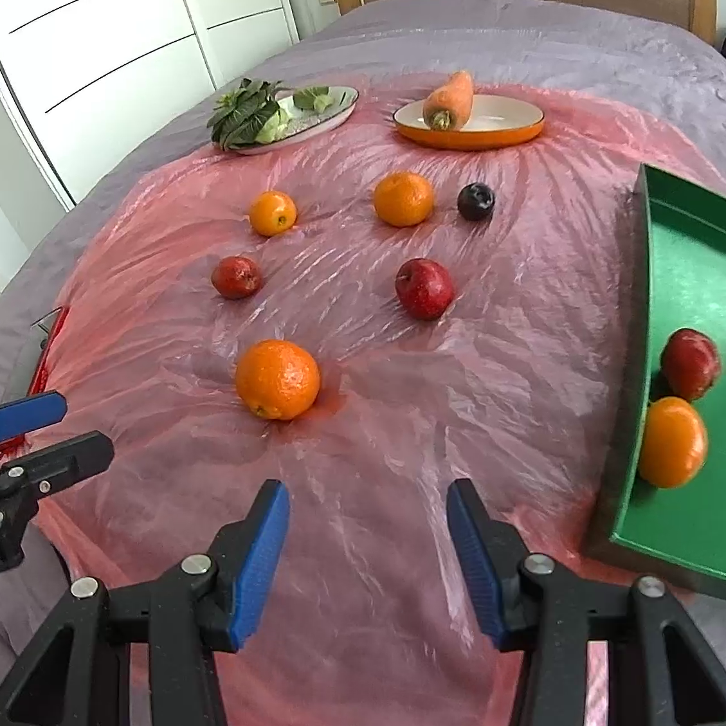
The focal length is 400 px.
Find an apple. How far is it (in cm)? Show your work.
Pixel: (423, 280)
Edges: (402, 265), (445, 309)
Size in pixels = √((445 - 402)² + (309 - 265)²) = 62 px
Physical size ≈ 3.4 cm
Depth = focal length · physical size / size in pixels = 400 · 3.4 / 62 = 21.9 cm
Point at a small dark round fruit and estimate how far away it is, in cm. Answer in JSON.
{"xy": [476, 199], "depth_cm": 24.2}
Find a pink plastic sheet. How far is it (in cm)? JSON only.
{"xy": [370, 678], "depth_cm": 12.3}
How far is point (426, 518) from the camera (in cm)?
15.3
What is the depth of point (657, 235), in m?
0.221
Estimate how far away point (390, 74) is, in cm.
49.1
